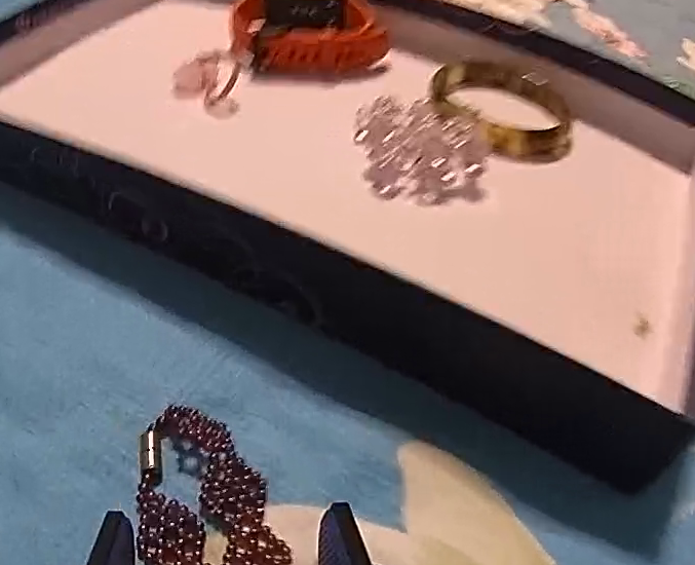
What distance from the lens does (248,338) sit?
163 millimetres

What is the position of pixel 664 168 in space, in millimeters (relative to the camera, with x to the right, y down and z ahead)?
(142, -53, 252)

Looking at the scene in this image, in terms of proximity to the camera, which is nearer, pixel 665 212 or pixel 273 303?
pixel 273 303

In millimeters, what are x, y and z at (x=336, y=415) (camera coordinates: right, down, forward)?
(-2, 32, 149)

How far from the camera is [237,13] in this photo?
0.904ft

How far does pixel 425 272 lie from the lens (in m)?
0.19

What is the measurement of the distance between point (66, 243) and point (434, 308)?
0.12 metres

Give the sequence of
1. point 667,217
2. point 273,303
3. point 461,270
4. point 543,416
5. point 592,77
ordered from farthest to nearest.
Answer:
1. point 592,77
2. point 667,217
3. point 461,270
4. point 273,303
5. point 543,416

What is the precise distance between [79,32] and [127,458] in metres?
0.24

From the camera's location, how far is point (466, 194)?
216 mm

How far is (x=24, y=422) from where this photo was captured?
5.40 inches

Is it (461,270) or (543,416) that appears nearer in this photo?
(543,416)

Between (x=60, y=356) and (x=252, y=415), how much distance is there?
0.05 m

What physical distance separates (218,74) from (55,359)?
151 mm

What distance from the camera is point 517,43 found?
0.27 meters

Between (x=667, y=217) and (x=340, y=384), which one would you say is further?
(x=667, y=217)

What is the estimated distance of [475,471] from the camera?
0.467ft

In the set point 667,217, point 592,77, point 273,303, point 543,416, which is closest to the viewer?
point 543,416

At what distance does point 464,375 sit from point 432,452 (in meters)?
0.02

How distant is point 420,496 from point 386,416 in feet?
0.07

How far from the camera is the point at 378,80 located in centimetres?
26.8

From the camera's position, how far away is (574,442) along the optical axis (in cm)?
14.1

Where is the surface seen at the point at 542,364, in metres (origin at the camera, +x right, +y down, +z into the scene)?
(0.043, 0.016, 0.132)
